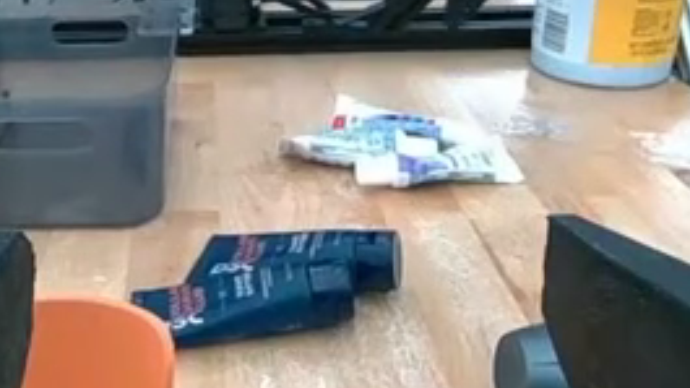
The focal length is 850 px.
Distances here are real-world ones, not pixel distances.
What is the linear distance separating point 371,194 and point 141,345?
27.4 centimetres

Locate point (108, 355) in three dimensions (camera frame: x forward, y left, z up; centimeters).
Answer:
(27.5, 7.8, -5.3)

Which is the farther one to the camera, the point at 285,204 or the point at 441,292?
the point at 285,204

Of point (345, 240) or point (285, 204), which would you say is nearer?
point (345, 240)

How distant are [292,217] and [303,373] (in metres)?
0.137

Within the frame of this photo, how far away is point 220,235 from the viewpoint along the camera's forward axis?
1.443 ft

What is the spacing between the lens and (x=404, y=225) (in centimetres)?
49.0

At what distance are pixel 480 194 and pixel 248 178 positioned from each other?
0.463 ft

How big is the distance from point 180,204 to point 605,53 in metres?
0.369

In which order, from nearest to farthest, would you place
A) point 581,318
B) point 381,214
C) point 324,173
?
point 581,318 < point 381,214 < point 324,173

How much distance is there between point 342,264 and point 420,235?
0.086 meters

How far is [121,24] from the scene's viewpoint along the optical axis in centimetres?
62.3

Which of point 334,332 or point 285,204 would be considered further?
point 285,204

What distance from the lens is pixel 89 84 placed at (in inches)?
24.52

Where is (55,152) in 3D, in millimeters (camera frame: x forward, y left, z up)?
(439, 156, 22)

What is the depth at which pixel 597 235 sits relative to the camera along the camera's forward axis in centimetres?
10.3

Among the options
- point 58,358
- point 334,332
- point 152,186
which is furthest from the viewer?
point 152,186

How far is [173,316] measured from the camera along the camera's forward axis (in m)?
0.382

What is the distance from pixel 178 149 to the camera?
56.7cm

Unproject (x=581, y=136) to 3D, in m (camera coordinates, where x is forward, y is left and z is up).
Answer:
(0.613, -0.160, 0.041)

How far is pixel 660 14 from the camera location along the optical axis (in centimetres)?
67.7

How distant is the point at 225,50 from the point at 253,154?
0.712 ft

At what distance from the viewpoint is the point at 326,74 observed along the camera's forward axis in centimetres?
71.0
